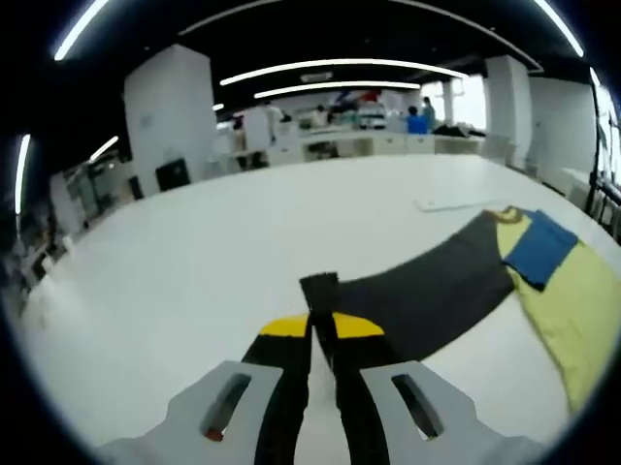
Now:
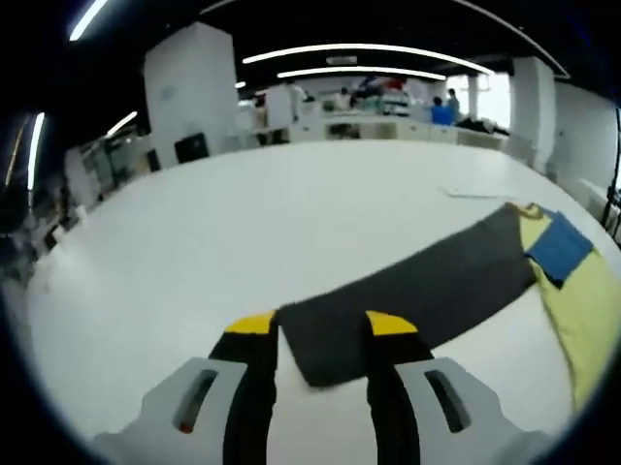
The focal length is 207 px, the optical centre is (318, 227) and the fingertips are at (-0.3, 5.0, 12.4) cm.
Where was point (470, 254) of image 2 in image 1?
[443, 270]
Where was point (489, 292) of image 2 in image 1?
[464, 306]
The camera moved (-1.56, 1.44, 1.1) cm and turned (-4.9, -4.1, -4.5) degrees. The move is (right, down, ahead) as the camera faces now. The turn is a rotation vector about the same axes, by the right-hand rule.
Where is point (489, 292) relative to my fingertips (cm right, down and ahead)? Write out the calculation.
Match in image 1: (464, 306)
Lens distortion: too large to triangulate
Depth ≈ 15.0 cm
Right of the camera ≈ 17.6 cm
Down from the camera ≈ 6.6 cm
From the fingertips = (right, down, depth) - fingertips = (17.6, 6.6, 15.0) - (-0.3, 5.0, 12.4) = (17.9, 1.6, 2.6) cm
Between the fingers? no
